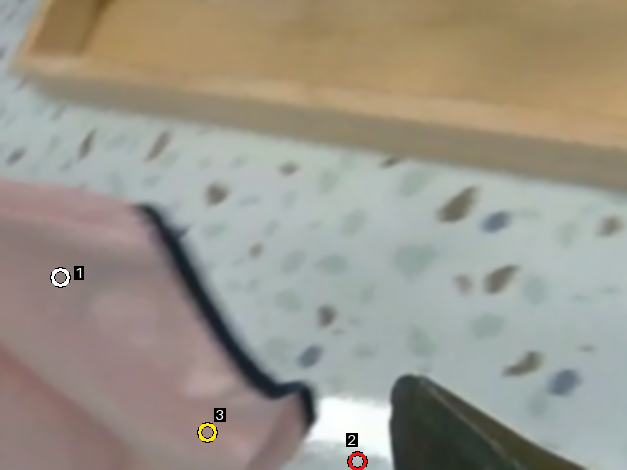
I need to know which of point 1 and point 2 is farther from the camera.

point 2

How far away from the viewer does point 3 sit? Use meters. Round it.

0.32 meters

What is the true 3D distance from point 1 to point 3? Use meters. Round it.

0.09 meters

